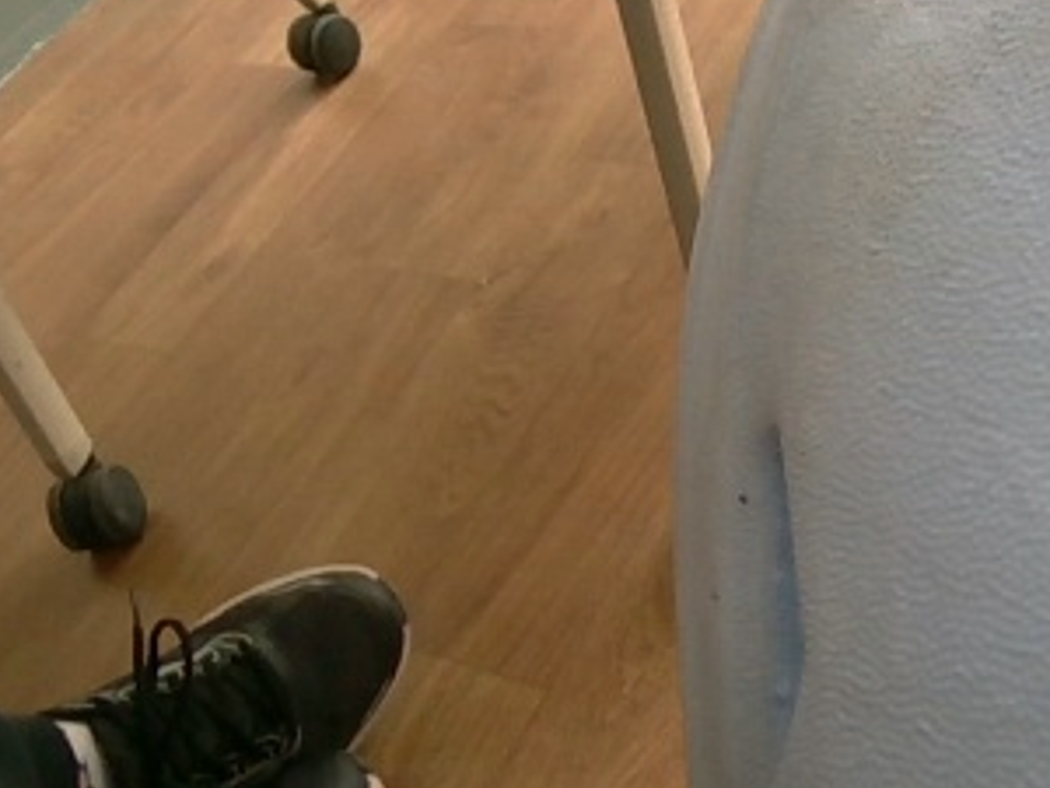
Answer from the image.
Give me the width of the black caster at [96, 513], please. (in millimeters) 53 millimeters
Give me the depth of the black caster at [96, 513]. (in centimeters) 81.9 centimeters
